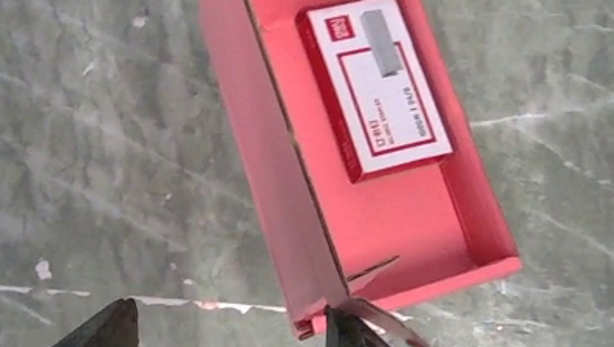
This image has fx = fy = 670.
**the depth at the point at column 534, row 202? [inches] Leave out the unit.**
11.2

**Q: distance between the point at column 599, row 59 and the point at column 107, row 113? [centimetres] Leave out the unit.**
20.8

